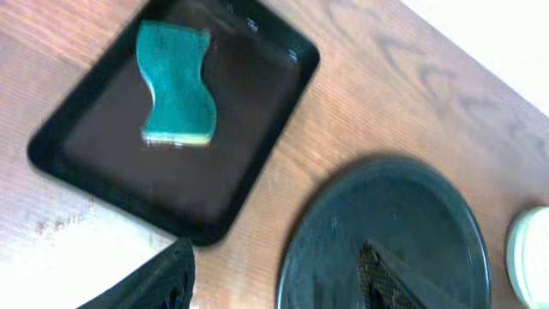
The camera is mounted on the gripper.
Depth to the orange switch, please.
not in the image
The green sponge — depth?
roughly 28.2 centimetres
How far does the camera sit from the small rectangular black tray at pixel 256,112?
roughly 34.0 centimetres
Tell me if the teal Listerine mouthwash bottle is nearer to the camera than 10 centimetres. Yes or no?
not in view
